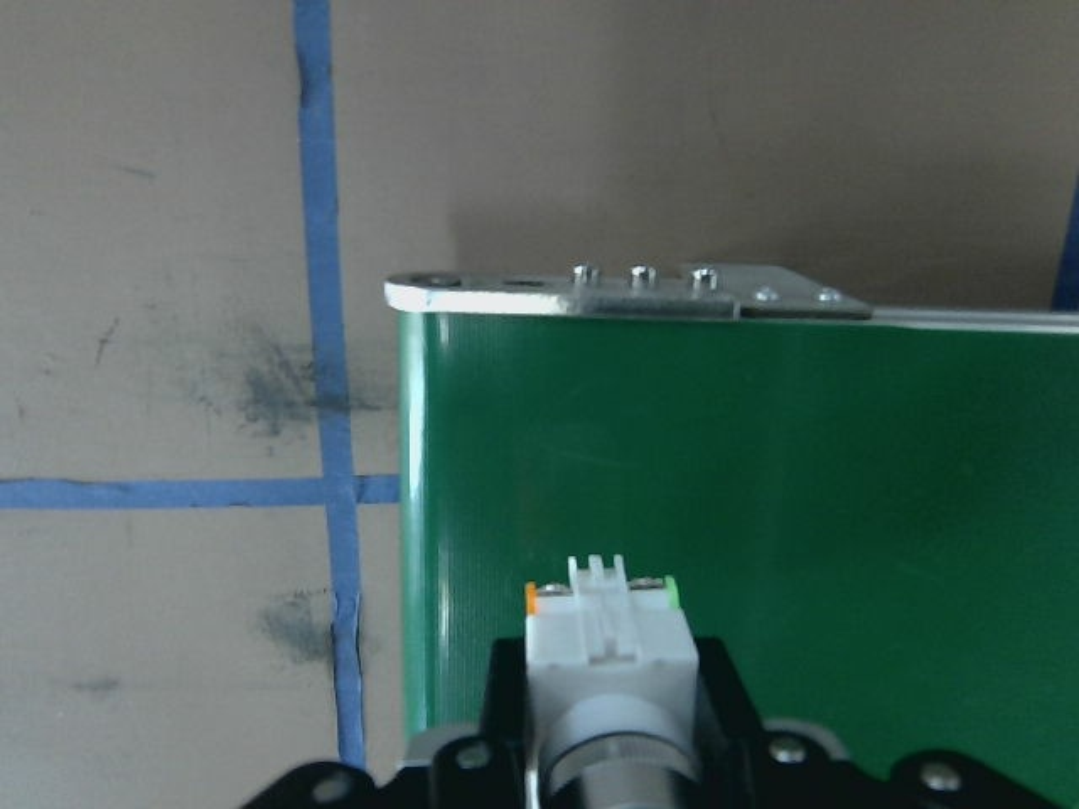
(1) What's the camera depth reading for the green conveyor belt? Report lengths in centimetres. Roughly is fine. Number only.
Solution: 20
